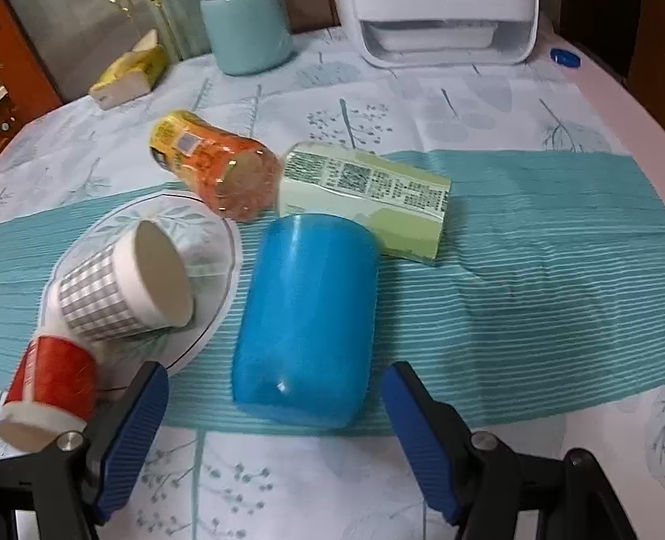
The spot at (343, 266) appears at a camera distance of 18.4 cm.
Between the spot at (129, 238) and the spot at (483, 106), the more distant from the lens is the spot at (483, 106).
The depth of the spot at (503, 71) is 39.2 cm.
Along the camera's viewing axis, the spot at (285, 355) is 16.1 cm out.
